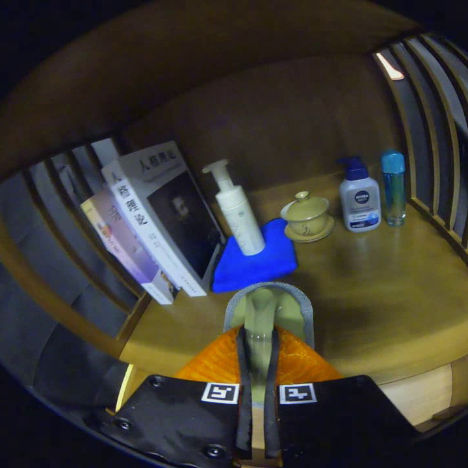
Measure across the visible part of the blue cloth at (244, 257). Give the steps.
True size ≈ 12.7 cm
Edges: (217, 266), (292, 244)
Apparent size = √((292 − 217)² + (266 − 244)²) = 78 px
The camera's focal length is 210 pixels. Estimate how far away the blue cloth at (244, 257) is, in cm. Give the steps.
Depth = focal length × true size ÷ apparent size = 210 × 12.7 ÷ 78 = 34.2 cm
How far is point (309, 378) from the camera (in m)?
0.07
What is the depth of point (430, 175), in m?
0.24
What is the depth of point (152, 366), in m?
0.22
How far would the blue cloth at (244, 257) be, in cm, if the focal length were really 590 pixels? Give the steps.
Depth = focal length × true size ÷ apparent size = 590 × 12.7 ÷ 78 = 96.1 cm
